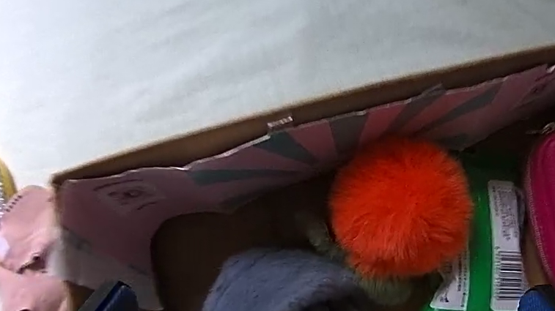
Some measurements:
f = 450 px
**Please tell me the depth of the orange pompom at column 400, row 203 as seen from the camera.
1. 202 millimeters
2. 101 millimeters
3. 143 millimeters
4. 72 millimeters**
1

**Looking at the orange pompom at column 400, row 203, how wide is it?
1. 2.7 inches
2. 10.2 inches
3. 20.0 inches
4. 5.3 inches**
1

